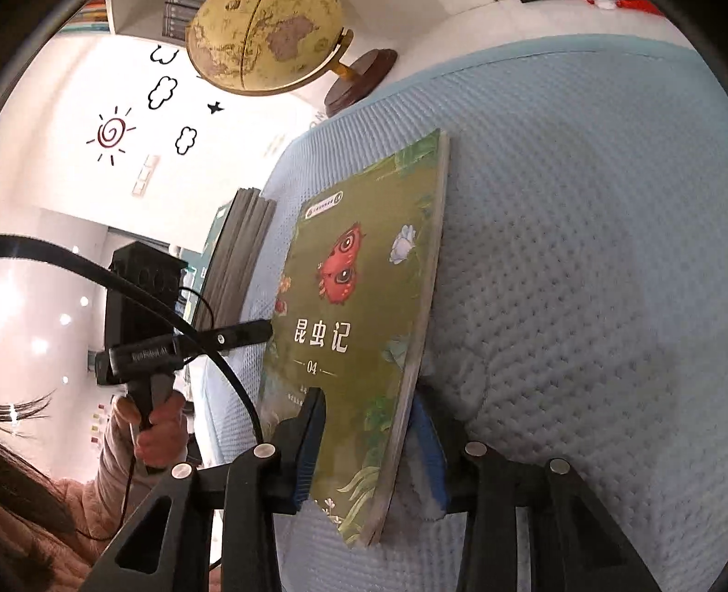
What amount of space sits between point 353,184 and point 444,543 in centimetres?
23.1

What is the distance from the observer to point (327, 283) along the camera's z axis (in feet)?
0.62

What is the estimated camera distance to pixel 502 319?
9.9cm

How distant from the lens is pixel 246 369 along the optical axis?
27.9 centimetres

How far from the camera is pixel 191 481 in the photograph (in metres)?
0.06

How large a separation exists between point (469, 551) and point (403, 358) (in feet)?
0.29

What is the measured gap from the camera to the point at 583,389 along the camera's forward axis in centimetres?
6.7

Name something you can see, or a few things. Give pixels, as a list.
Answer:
- globe (266, 43)

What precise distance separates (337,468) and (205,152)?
1791mm

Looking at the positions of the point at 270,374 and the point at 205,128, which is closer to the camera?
the point at 270,374

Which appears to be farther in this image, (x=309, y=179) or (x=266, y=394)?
(x=309, y=179)

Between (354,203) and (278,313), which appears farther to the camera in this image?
(278,313)

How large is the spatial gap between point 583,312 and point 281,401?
0.632 feet

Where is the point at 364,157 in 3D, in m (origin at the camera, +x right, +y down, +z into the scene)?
(0.000, -0.117, 0.220)

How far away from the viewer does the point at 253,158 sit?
1.50m

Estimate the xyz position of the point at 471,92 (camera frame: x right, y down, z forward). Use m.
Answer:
(0.070, -0.138, 0.146)

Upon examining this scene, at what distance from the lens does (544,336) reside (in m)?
0.08

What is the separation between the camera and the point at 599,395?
63 millimetres
